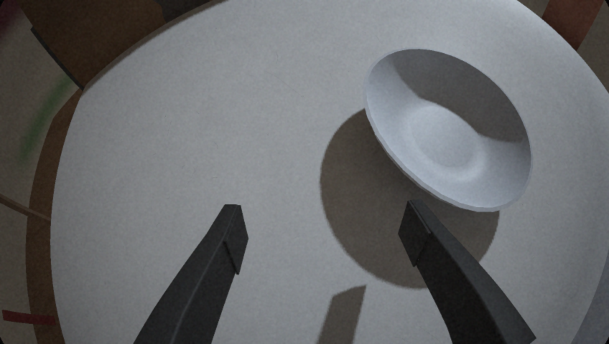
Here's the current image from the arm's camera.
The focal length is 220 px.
Input: Which has the larger distance to the camera, the bowl at column 449, row 128 or the surface at column 524, row 179?
Output: bowl at column 449, row 128
Input: The surface at column 374, row 193 is how far from the camera in centimetres? Round it. Leave out the unit.
Output: 16
Input: What's the depth of the surface at column 219, row 92 in this frame in centimetres? Round it. Leave out the unit.
Output: 22
Input: What's the distance between the surface at column 485, row 114 and the bowl at column 449, row 128 in centimetres? Round it. Leave out the unit.
Output: 5
Input: The surface at column 280, row 4 or the surface at column 461, row 190: which one is farther away from the camera?
Output: surface at column 280, row 4
